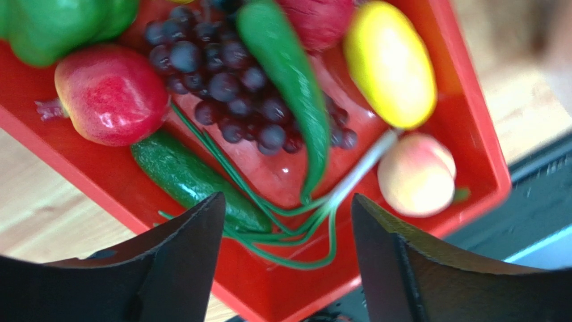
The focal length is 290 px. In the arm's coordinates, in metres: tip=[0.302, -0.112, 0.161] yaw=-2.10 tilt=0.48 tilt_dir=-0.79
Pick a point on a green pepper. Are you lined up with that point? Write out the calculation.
Green pepper: pixel (48, 26)
Where the gripper would land: (276, 147)
Offset right in the image ≈ -0.138 m
Offset up in the image ≈ 0.083 m
Image right, in the arm's axes = (cos(yaw), sin(yaw)) = (cos(-2.10), sin(-2.10)) = (-0.505, -0.863)
Image up, in the arm's axes = (-sin(yaw), cos(yaw)) = (0.863, -0.505)
Move = offset right * image right + offset up * image up = -0.138 * (-0.505, -0.863) + 0.083 * (0.863, -0.505) = (0.141, 0.077) m
Target = tip + move = (0.302, -0.112) + (0.141, 0.077) = (0.443, -0.035) m
Distance to move = sqrt(0.141^2 + 0.077^2) = 0.161 m
Lined up (within 0.02 m)? 0.161 >= 0.02, so no
